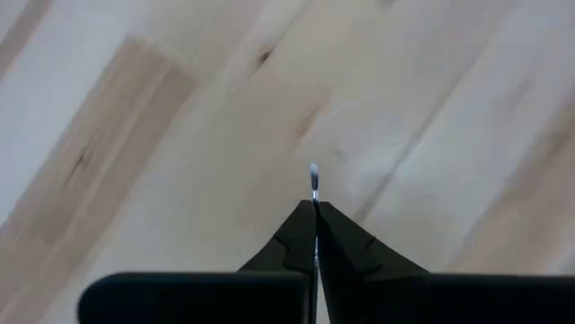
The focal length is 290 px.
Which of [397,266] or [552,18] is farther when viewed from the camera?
[552,18]

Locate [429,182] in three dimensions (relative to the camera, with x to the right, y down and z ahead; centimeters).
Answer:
(6.4, 0.8, 13.1)

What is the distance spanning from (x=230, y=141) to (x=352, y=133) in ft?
0.180

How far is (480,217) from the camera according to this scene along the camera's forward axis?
0.431ft

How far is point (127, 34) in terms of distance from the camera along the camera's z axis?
0.427 feet

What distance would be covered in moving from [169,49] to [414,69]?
0.362 ft

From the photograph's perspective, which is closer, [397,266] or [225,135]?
[397,266]

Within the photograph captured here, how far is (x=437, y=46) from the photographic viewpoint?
130 millimetres

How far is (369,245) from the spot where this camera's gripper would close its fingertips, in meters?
0.040

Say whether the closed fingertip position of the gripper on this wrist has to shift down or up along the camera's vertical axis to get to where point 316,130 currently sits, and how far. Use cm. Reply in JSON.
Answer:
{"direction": "up", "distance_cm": 3.3}

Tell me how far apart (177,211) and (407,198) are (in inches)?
4.10

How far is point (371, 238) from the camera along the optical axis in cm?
7.4

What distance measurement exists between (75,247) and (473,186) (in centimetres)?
18.3

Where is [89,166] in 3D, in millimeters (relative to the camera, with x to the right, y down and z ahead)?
(-90, 1, 132)

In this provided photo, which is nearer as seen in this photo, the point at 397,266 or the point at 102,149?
the point at 397,266

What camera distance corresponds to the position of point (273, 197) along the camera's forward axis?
0.432 ft

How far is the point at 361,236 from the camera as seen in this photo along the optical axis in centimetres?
7.6

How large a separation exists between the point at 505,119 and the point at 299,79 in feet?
0.309

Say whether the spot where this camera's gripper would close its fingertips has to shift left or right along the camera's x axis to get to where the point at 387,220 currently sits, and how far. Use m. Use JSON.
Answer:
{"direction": "right", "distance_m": 0.035}

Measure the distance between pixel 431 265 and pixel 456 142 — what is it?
0.185 feet

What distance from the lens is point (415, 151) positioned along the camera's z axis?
0.131 metres

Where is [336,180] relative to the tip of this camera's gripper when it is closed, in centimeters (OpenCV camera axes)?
(1.1, -1.1, 2.2)

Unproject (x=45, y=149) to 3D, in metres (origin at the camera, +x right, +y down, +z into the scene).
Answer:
(-0.110, -0.006, 0.132)

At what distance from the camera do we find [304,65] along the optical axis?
0.130 metres

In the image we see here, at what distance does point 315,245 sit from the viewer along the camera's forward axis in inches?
3.15
